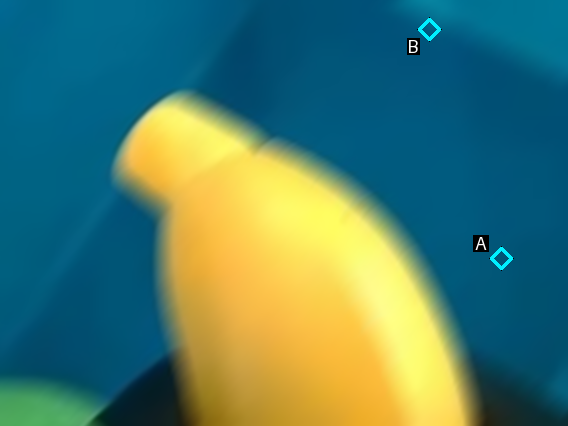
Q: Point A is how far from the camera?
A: approx. 0.183m
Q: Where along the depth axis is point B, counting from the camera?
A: approx. 0.204m
